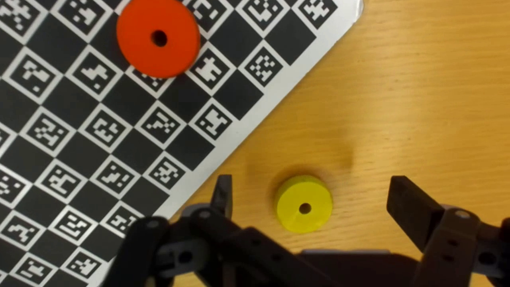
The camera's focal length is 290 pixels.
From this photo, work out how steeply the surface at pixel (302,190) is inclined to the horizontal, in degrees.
1°
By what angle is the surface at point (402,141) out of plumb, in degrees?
90°
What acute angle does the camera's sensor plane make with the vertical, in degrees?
73°
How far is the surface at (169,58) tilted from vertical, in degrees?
87°
